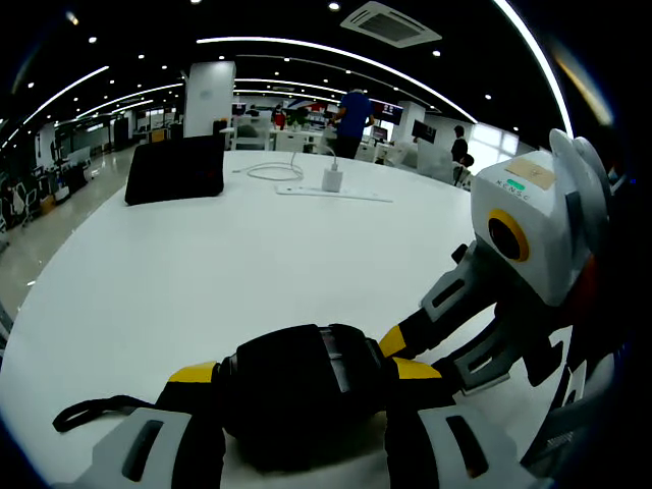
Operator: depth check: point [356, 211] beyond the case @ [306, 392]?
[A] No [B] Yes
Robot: [B]
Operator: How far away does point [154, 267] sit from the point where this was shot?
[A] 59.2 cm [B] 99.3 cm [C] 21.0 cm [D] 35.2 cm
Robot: [C]
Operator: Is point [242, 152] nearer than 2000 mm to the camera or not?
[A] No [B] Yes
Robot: [B]
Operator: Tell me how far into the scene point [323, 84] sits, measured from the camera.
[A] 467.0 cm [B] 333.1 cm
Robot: [A]
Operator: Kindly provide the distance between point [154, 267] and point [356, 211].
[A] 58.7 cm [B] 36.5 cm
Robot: [B]
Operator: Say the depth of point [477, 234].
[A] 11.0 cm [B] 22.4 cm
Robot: [A]
